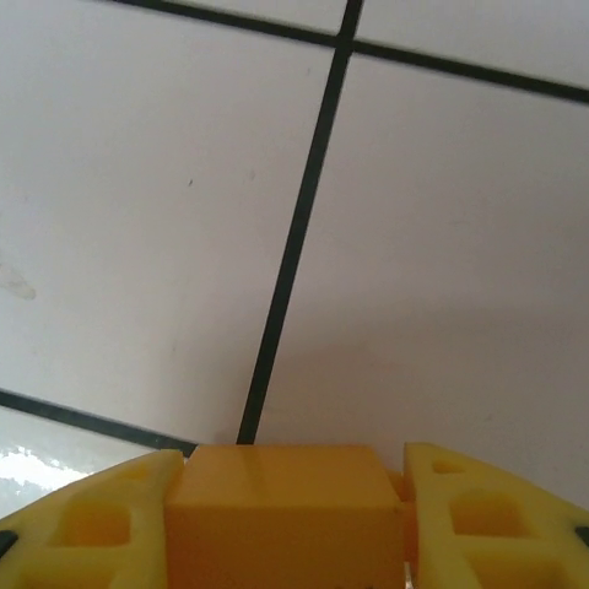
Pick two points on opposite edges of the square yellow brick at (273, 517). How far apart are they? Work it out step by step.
Physical size ≈ 3.4 cm
Edge pixels: (166, 517), (401, 517)
Apparent size = 401 - 166 = 235 px
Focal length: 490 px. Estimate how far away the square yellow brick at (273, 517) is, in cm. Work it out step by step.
Depth = focal length × physical size / apparent size = 490 × 3.4 / 235 = 7.1 cm
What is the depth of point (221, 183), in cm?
11.3
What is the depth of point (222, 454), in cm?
9.9
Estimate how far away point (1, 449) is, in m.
0.114
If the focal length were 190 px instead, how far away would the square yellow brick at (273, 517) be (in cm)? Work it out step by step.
Depth = focal length × physical size / apparent size = 190 × 3.4 / 235 = 2.7 cm
